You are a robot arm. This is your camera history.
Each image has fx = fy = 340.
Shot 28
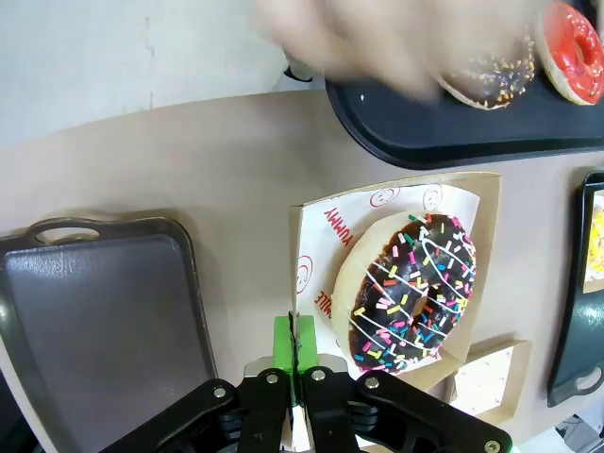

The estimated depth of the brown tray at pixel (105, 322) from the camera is 32.5 cm.
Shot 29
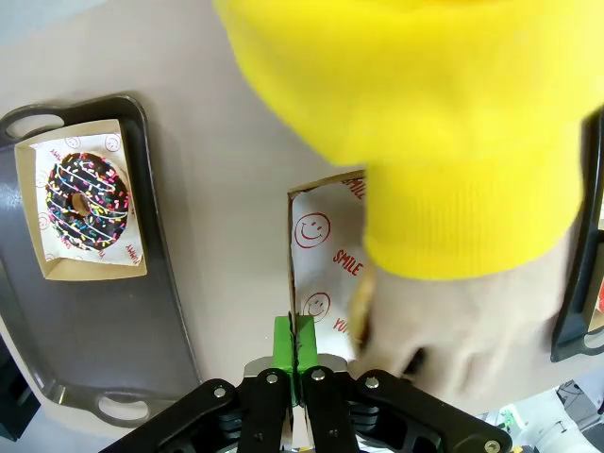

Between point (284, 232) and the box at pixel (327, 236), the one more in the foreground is the box at pixel (327, 236).
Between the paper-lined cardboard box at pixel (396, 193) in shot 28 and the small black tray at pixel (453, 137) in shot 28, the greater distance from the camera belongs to the small black tray.
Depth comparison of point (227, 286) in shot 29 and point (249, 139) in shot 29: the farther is point (227, 286) in shot 29.
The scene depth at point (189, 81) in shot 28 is 105.7 cm.
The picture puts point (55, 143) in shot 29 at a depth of 25.8 cm.
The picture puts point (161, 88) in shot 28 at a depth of 105.0 cm.
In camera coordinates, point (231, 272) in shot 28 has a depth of 33.3 cm.
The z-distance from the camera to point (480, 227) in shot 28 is 18.2 cm.
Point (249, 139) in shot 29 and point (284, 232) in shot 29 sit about 9.5 cm from each other.
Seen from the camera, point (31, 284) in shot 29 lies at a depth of 33.0 cm.
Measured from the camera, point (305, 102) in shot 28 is 31.3 cm away.
